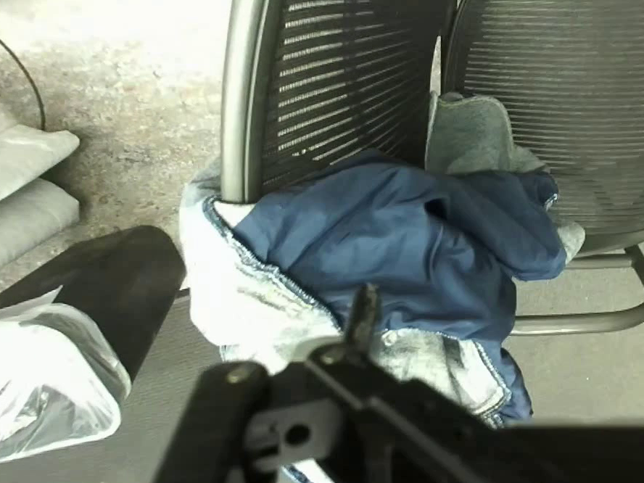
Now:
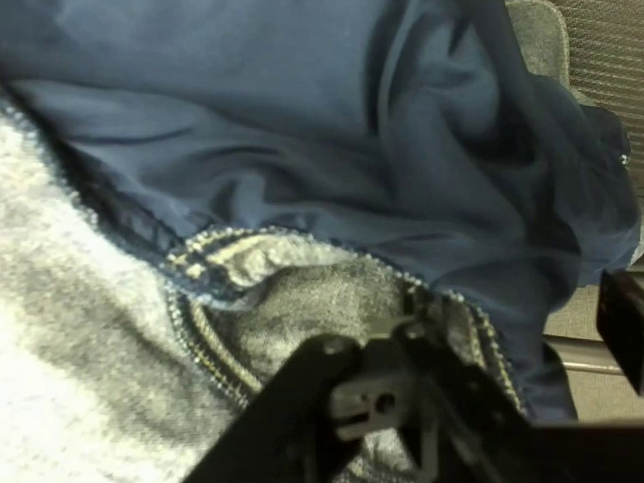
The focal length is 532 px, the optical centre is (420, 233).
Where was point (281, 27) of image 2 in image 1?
[396, 256]
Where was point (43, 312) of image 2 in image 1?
hidden
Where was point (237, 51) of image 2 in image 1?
[382, 267]
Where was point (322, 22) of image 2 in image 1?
[410, 251]
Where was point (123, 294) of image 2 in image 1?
hidden
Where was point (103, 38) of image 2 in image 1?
[340, 274]
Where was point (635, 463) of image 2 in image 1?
on the gripper
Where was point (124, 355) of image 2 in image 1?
hidden
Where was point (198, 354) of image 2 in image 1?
hidden
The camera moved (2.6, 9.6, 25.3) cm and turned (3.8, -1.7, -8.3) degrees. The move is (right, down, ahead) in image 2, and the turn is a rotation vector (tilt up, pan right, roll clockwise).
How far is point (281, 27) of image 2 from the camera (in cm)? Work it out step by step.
Same point in image 1: (396, 256)
Lens distortion: small
Without the rotation = (396, 256) rotated by (-3.8, 1.7, 8.3) degrees = (406, 289)
Parallax in y = 289 - 27 = 262 px
Pixels from centre = 289 - 233 = 56 px
Depth = (focal length × move down - pixels from centre × move ahead) / parallax = (532 × 9.6 - 56 × 25.3) / 262 = (5107.2 - 1416.8) / 262 = 3690.4 / 262 = 14.1 cm
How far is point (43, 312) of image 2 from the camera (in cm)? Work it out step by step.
Same point in image 1: hidden, so can't triangulate
Estimated depth ≈ 15.4 cm
